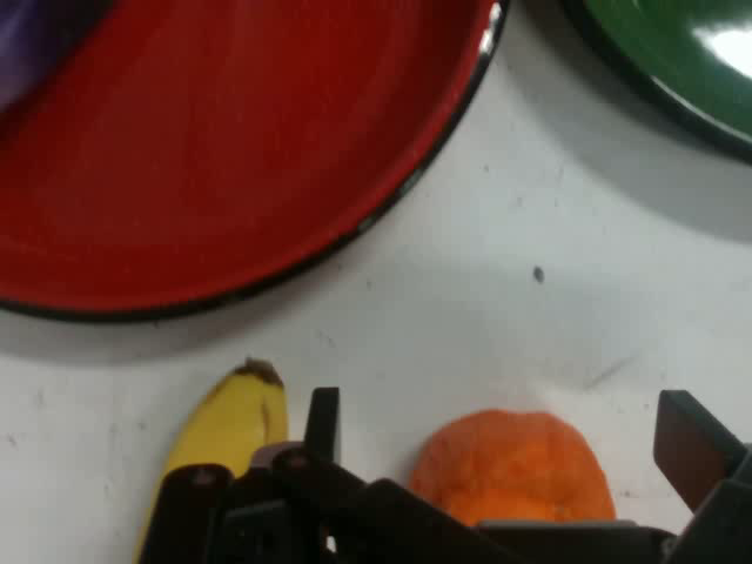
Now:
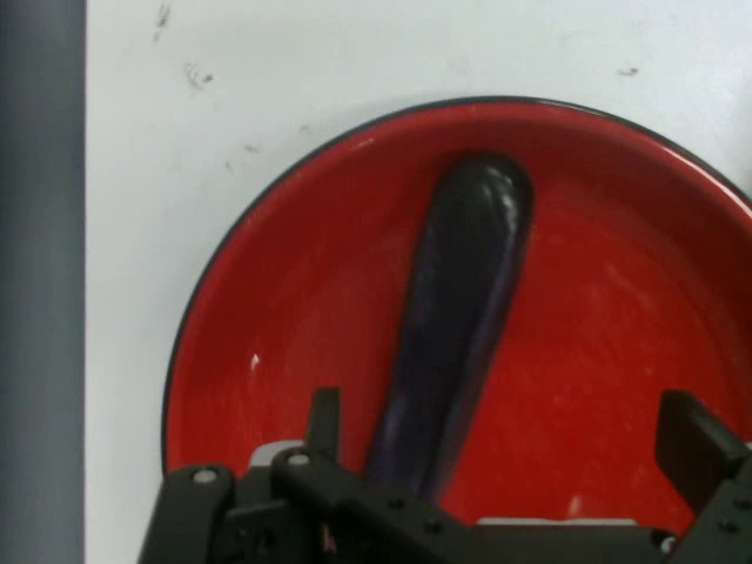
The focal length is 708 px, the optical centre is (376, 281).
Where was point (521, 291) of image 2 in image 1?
out of view
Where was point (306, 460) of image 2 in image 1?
on the gripper
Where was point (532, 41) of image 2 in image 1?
out of view
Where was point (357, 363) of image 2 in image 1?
out of view
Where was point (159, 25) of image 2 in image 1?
out of view
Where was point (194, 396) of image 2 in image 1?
out of view
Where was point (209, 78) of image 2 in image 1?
out of view
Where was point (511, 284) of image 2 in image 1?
out of view
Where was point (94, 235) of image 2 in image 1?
out of view
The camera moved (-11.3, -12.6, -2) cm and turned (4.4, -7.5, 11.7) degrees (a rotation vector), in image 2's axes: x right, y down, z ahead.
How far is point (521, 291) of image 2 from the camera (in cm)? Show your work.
In image 1: out of view, so can't triangulate
Depth by eye ≈ 28.9 cm
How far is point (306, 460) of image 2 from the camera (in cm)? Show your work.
In image 1: it moves with the camera, so can't triangulate
Depth by eye ≈ 12.8 cm
